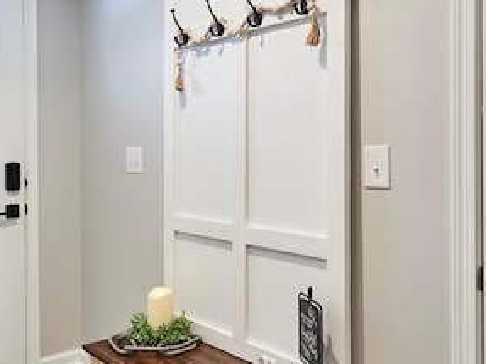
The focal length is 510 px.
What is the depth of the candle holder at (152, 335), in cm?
202.5
